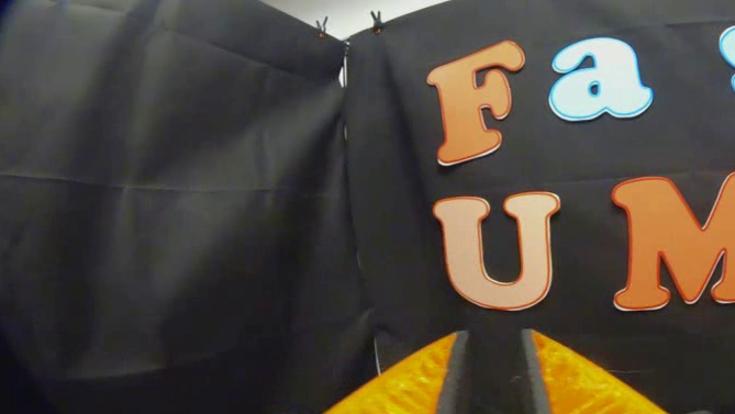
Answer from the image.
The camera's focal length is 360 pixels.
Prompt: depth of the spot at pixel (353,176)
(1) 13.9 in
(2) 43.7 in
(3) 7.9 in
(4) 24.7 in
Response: (2)

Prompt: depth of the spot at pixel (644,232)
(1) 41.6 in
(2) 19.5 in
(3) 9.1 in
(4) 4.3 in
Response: (2)

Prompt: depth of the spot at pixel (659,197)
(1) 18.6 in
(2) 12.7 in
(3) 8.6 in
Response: (1)

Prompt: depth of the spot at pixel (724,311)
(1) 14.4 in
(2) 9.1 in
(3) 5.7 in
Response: (1)

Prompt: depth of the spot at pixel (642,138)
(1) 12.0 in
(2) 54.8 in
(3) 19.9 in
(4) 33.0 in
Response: (3)

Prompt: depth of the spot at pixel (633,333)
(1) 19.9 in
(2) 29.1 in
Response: (1)

